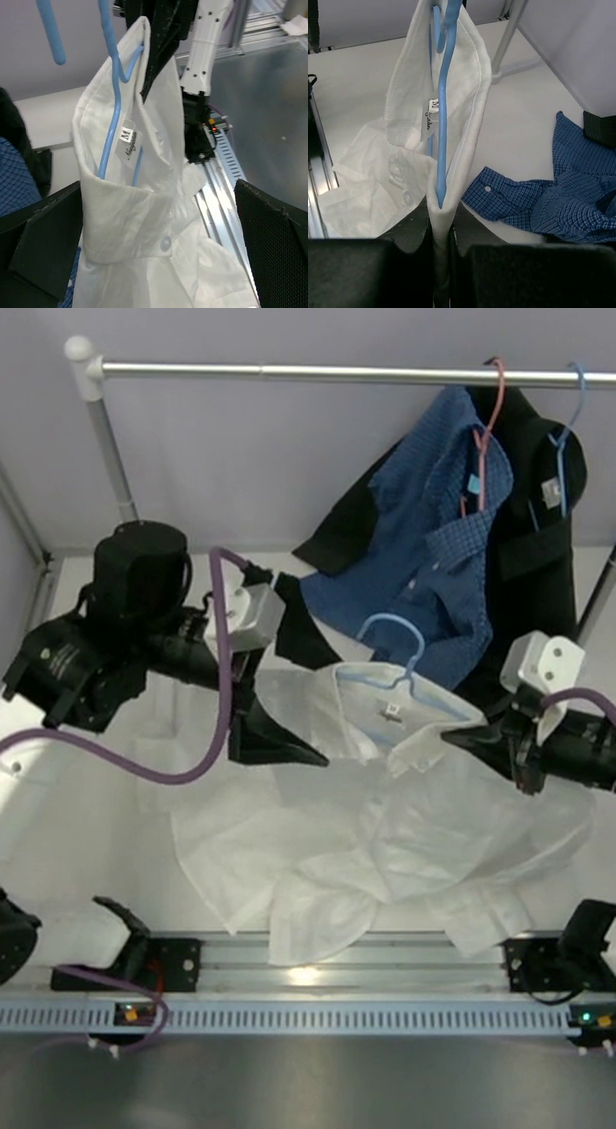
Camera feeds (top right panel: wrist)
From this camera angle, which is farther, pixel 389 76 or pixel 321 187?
pixel 389 76

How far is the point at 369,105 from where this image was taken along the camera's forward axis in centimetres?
63.1

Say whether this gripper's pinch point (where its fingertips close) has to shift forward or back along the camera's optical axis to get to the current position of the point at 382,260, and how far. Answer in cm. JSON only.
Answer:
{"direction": "back", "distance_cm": 11.7}

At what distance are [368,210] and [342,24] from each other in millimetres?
569

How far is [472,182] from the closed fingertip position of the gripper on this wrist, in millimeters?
430

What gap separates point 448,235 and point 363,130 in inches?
22.25

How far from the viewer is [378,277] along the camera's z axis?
3.0 centimetres

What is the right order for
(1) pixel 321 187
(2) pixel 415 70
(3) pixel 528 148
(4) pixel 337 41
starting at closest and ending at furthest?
(2) pixel 415 70 < (1) pixel 321 187 < (3) pixel 528 148 < (4) pixel 337 41

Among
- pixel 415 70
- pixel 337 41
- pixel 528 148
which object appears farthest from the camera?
pixel 337 41

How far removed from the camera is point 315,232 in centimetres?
46.5

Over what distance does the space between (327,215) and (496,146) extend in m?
0.415

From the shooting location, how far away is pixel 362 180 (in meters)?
0.530

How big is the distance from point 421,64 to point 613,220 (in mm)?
246

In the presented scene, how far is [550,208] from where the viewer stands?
1.400 ft

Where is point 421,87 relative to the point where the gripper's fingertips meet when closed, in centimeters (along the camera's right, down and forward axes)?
(-1.9, -7.2, 4.1)

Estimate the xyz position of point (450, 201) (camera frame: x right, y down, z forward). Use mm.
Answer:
(-4, 18, 95)

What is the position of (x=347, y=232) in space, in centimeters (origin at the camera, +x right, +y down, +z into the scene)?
(-22.3, 15.3, 47.7)

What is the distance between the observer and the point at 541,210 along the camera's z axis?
0.462m

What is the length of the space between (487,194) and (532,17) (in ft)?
2.205

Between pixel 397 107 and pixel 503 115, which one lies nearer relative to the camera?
pixel 397 107

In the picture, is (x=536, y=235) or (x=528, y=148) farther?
(x=528, y=148)

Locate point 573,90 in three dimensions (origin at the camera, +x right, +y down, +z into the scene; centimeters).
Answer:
(35.4, -20.3, 81.8)

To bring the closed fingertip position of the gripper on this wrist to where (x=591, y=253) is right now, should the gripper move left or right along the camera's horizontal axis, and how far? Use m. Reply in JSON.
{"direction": "right", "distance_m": 0.029}

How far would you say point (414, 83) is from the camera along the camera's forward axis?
188 mm

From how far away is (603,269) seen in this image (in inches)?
1.28

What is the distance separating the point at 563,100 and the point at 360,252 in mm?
824

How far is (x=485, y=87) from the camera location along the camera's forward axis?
11.8 centimetres
